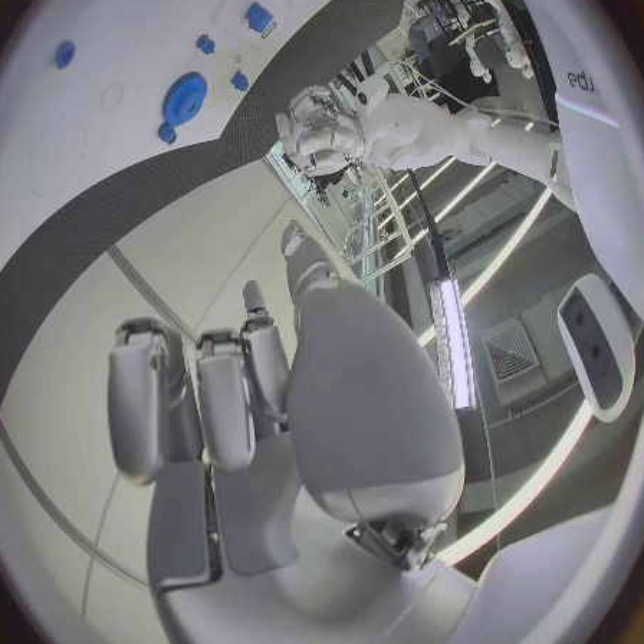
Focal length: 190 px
(1) In this picture, how far from the camera is the point at (239, 147), in inches? Answer in a sentence.
Solution: Relative to the camera, the point at (239, 147) sits at a depth of 15.1 inches.
(2) In this picture, how far from the camera is the point at (260, 253), in inches? Answer in a sentence.
Solution: Relative to the camera, the point at (260, 253) sits at a depth of 45.2 inches.
(3) In this picture, how far from the camera is the point at (217, 124), in inches? Answer in a sentence.
Solution: Relative to the camera, the point at (217, 124) sits at a depth of 9.1 inches.
(4) In this picture, how far from the camera is the point at (256, 120), in inches? Answer in a sentence.
Solution: Relative to the camera, the point at (256, 120) sits at a depth of 13.0 inches.
